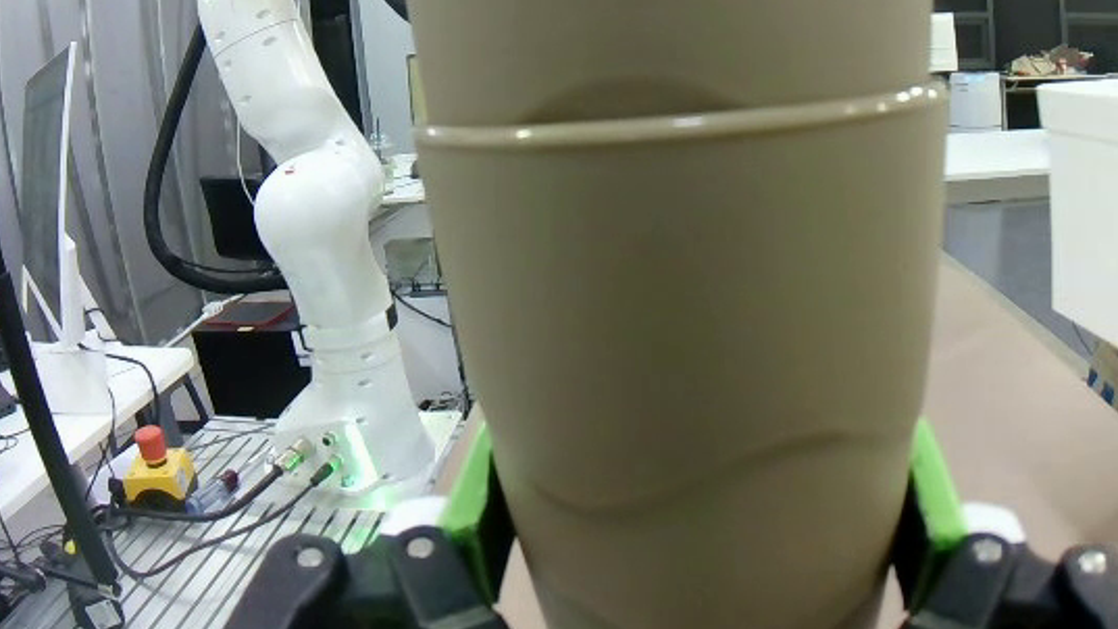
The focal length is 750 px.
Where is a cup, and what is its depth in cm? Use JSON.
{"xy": [696, 294], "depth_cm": 8.5}
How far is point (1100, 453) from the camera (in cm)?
49.8
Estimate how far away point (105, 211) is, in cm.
307.9
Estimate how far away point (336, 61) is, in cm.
552.4
